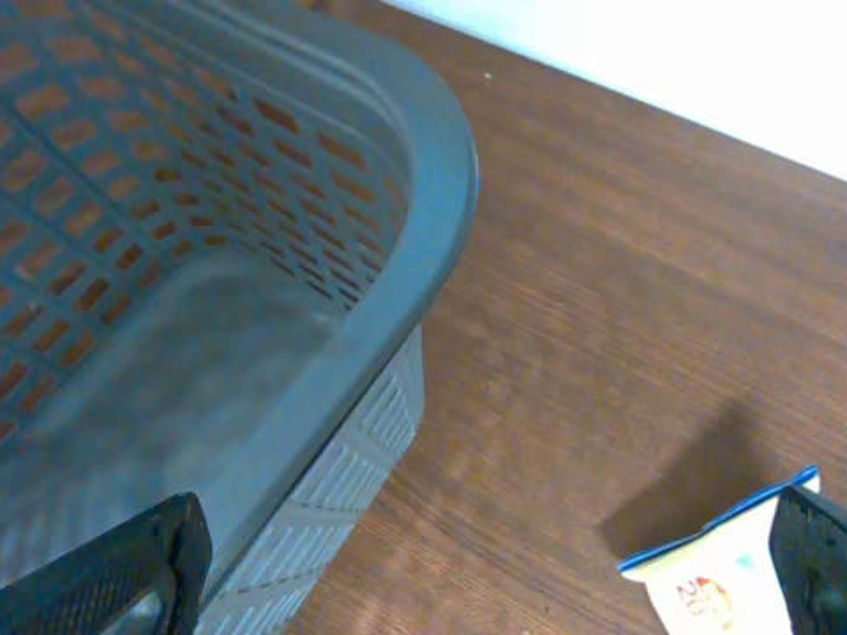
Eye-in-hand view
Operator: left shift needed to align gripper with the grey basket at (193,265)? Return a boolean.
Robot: True
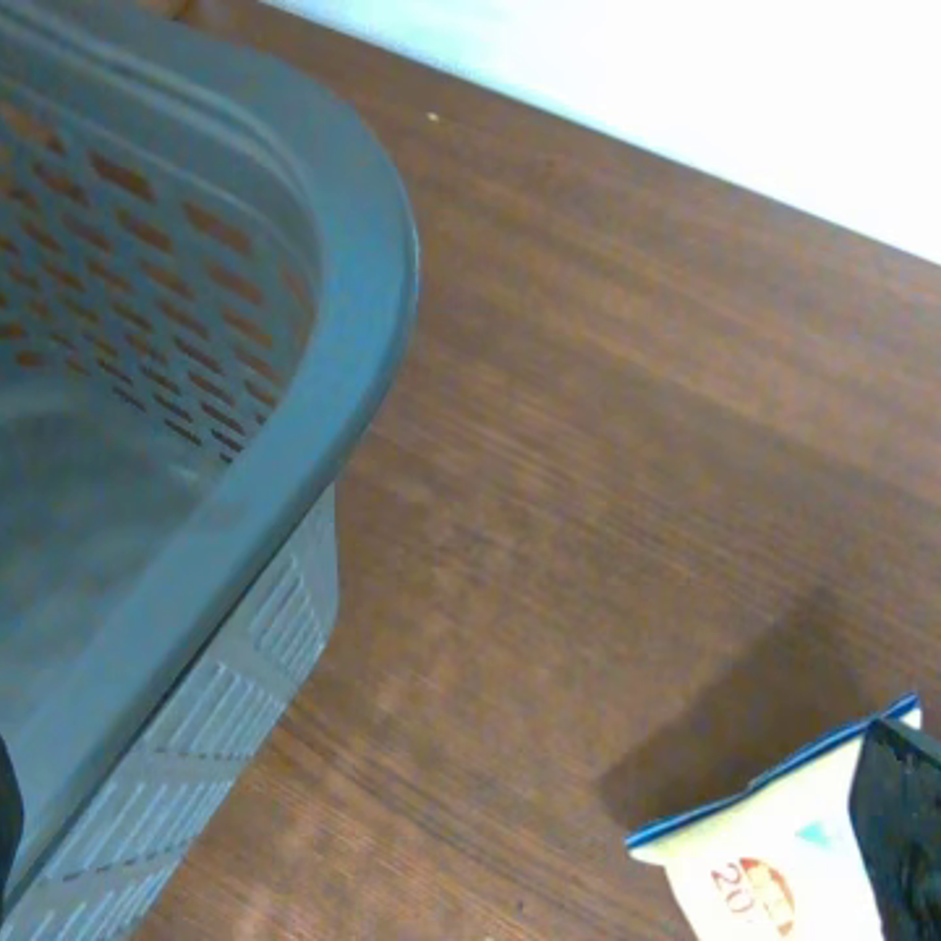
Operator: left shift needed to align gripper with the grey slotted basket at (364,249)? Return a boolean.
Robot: True
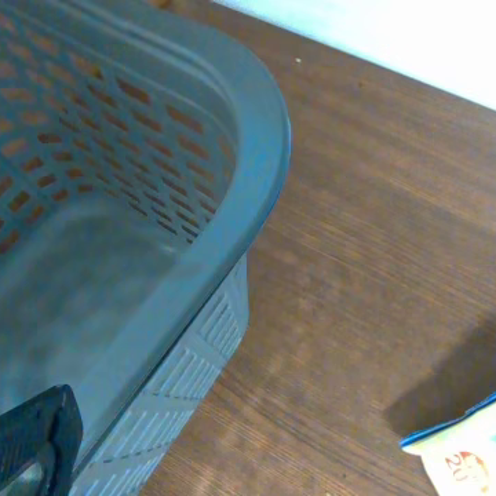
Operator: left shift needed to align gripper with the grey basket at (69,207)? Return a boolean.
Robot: True
